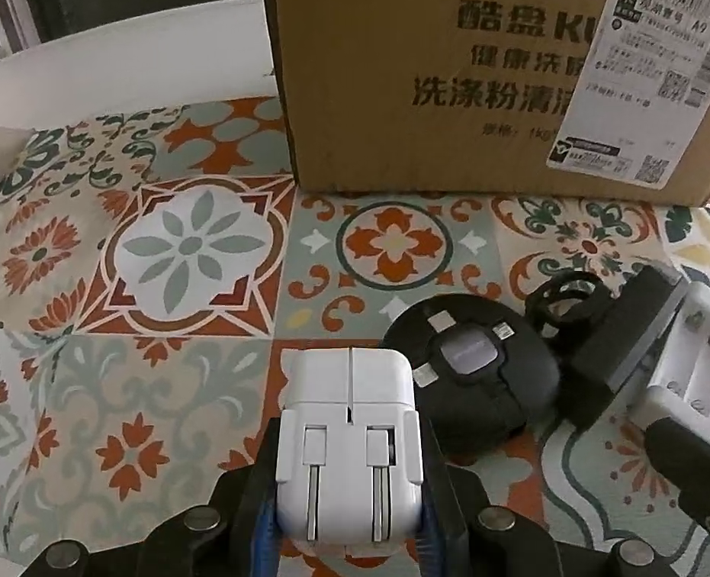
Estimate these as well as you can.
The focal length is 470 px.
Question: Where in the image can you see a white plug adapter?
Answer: (350,436)

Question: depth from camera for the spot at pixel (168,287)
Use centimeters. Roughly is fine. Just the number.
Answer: 19

